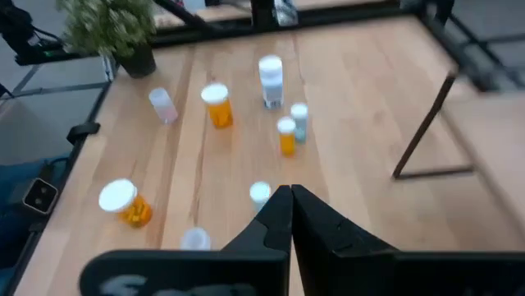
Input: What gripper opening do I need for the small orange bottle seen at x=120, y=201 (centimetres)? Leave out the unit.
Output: 4.4
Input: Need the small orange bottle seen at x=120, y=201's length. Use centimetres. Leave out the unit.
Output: 7.5
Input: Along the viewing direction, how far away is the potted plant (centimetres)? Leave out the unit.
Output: 45.7
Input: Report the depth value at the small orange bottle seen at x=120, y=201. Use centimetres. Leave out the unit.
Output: 32.8
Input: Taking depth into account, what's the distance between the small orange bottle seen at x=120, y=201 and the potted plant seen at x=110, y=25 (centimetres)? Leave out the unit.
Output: 31.9
